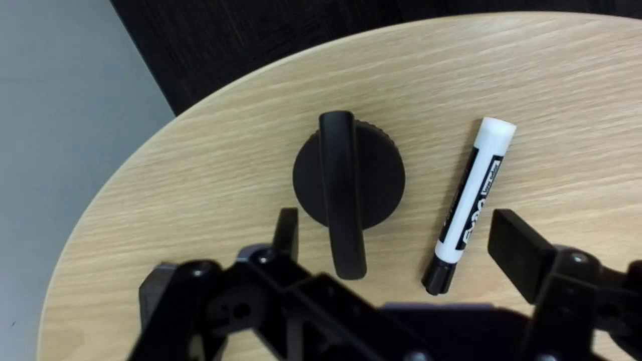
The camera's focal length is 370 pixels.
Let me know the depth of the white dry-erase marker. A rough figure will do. Somewhere near 0.21 m.
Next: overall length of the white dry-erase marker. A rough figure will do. I'd guess 0.12 m.
